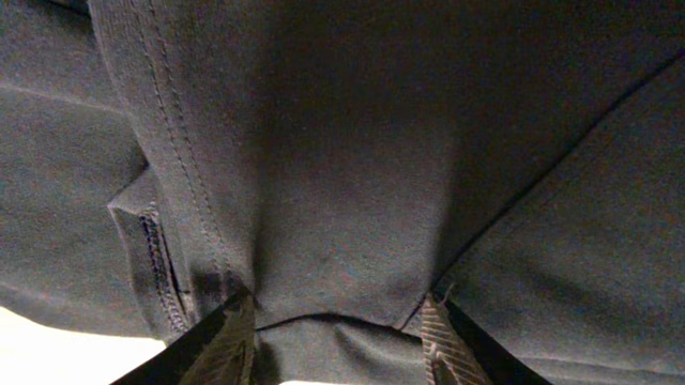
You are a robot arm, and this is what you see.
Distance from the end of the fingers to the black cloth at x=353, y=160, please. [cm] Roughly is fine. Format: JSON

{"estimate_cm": 4}

